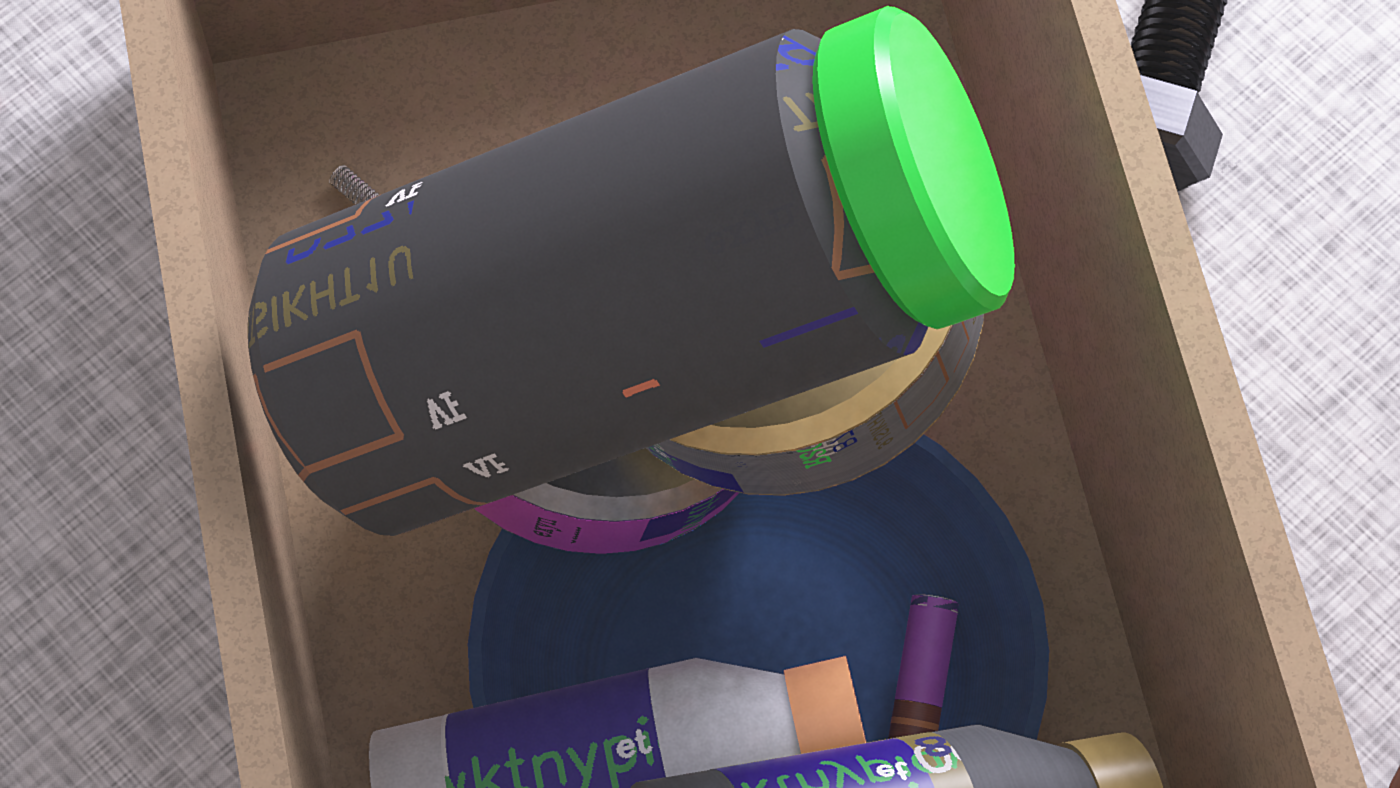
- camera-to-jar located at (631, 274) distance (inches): 20
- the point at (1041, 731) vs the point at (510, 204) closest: point at (510, 204)
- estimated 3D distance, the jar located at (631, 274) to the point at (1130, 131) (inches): 5
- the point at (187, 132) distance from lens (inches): 23
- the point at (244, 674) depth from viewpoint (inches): 21
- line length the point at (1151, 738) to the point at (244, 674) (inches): 9
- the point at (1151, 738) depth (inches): 26
